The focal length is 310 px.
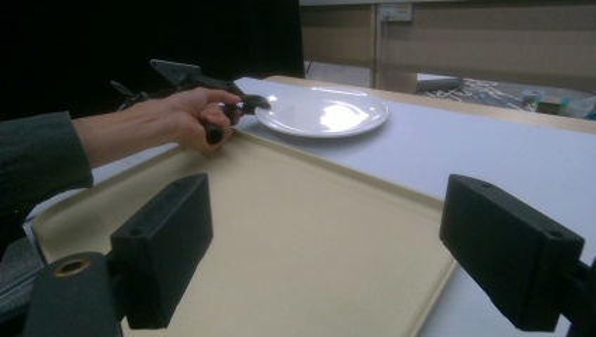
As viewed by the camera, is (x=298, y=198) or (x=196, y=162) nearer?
(x=298, y=198)

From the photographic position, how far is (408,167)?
13.92 inches

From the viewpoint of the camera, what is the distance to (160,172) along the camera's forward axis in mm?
404

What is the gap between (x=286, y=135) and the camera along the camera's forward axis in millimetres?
460

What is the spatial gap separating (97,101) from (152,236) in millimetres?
734

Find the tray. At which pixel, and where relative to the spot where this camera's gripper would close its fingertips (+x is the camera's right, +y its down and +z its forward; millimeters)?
[281, 232], offset (-23, 53, 173)

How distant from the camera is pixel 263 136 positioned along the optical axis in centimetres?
46.5

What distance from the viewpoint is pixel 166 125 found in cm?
35.7

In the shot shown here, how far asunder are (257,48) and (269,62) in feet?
0.202

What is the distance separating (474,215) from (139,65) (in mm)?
773

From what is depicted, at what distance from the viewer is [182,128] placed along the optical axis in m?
0.363

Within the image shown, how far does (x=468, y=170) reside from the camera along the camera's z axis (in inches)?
13.19

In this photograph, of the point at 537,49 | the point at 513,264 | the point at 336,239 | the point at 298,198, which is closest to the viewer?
the point at 513,264

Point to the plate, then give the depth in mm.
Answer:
(321, 110), 523 mm

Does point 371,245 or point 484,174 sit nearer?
point 371,245

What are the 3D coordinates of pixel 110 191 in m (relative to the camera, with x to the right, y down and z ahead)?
(-0.232, 0.029, 0.376)

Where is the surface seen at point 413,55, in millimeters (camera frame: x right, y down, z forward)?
(420, -407, 1097)

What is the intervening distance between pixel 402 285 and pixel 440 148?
217mm

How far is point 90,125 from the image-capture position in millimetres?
322
